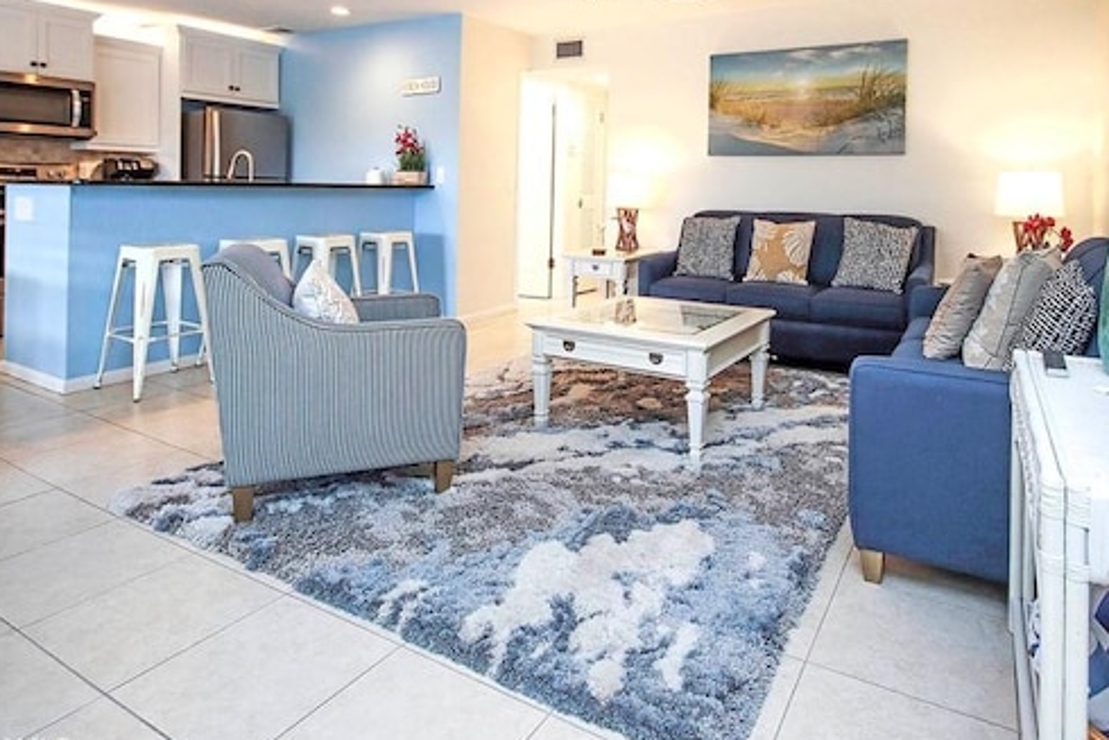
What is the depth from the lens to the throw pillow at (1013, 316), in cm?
213.3
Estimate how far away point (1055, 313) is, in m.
1.959
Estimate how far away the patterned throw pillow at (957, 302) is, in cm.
242.0
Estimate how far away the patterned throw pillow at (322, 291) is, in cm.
244.5
